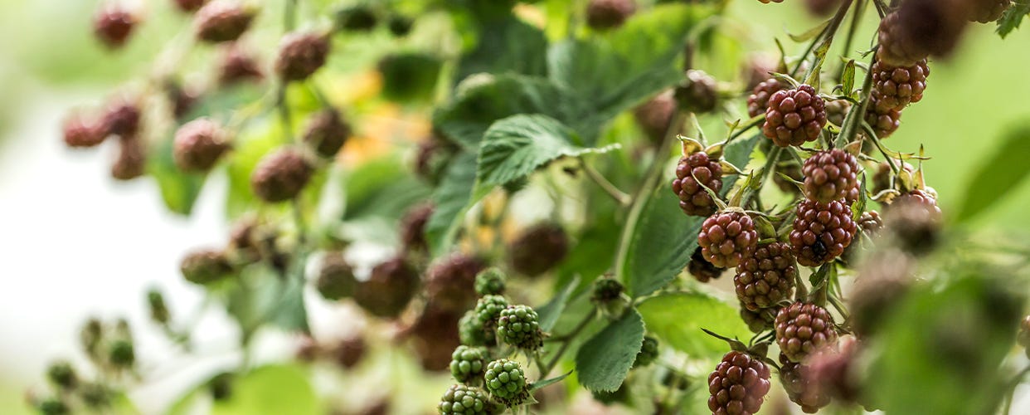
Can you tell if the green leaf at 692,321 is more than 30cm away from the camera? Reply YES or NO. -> YES
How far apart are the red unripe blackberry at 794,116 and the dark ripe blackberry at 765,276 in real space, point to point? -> 4.6cm
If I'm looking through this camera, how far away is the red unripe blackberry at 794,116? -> 39.8cm
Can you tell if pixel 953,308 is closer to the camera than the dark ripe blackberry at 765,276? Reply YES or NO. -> YES
